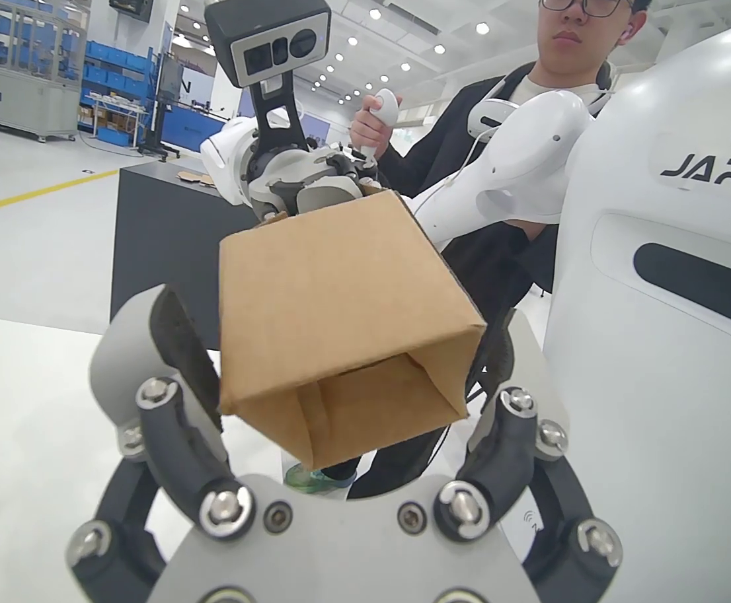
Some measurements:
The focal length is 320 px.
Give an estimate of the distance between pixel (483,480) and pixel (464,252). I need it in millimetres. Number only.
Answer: 651
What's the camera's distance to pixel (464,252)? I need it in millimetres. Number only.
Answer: 674
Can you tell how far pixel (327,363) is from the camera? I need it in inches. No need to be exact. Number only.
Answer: 3
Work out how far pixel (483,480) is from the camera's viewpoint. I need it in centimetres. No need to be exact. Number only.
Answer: 7
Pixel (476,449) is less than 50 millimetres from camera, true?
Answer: no
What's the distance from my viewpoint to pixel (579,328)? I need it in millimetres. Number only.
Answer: 232
